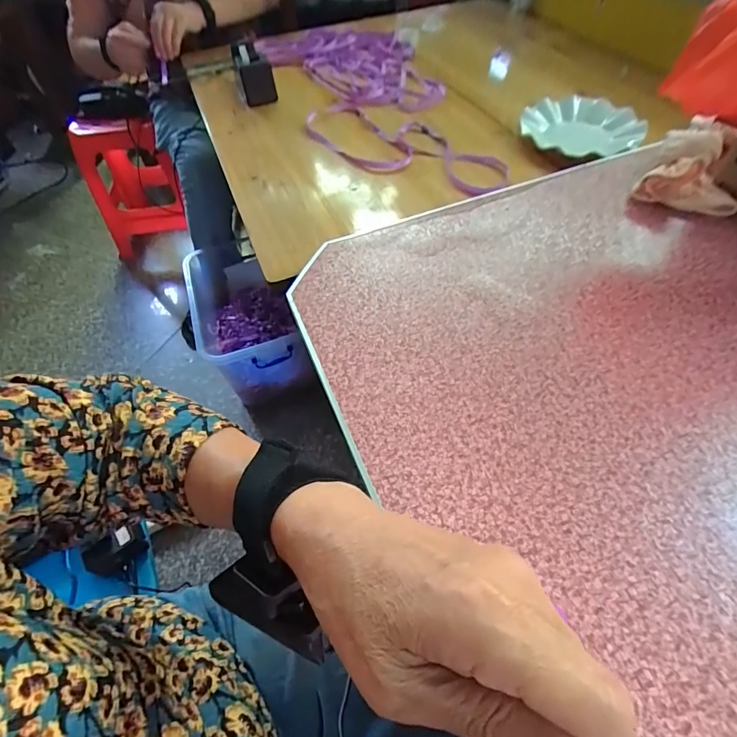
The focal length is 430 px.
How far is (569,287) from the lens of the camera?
0.45 meters

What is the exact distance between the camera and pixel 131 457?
0.26 meters

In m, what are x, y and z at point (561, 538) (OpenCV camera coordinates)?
(0.138, 0.122, 0.304)

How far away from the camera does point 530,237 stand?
1.635ft

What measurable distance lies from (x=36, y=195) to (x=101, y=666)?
2590mm

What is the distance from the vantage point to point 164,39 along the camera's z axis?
1.24 meters

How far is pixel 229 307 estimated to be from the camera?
133.1cm

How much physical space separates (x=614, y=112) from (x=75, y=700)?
0.89 metres

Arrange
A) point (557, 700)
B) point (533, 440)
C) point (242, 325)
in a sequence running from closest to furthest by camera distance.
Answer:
1. point (557, 700)
2. point (533, 440)
3. point (242, 325)

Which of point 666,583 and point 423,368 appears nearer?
point 666,583

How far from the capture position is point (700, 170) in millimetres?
476

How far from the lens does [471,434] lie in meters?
0.35

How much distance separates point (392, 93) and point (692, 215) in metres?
0.53

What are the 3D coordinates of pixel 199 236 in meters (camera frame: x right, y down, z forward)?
(-0.547, -0.426, 1.373)

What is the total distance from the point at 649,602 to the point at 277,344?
90.7 centimetres

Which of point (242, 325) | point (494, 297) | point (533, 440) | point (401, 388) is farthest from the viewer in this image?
point (242, 325)

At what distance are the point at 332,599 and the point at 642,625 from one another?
0.753 ft

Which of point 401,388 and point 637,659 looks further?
point 401,388

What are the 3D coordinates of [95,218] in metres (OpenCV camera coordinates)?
(-1.258, -0.690, 1.957)

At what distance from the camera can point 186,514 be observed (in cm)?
26.0

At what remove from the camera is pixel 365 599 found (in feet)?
0.50

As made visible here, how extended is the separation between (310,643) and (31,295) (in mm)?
1930
